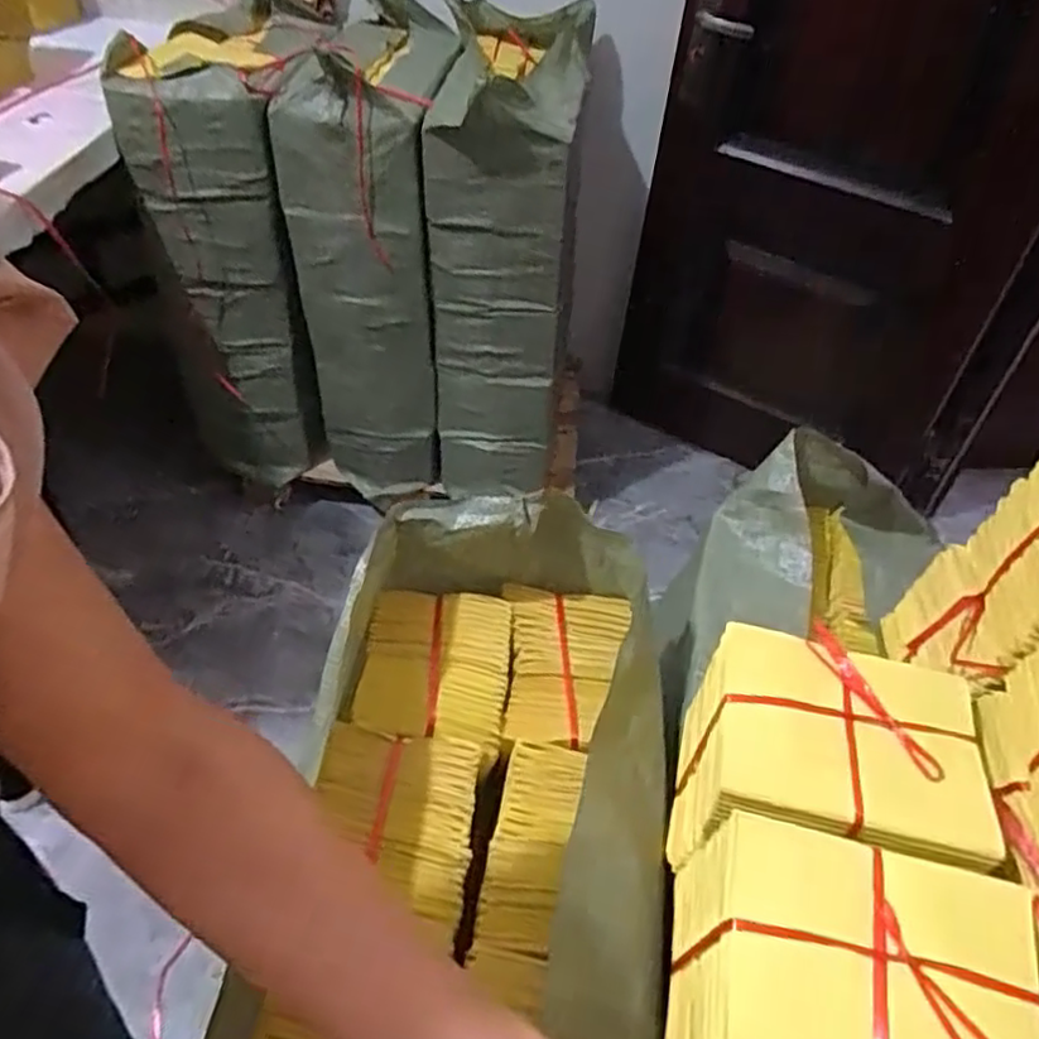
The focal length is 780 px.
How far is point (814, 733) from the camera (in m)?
0.47
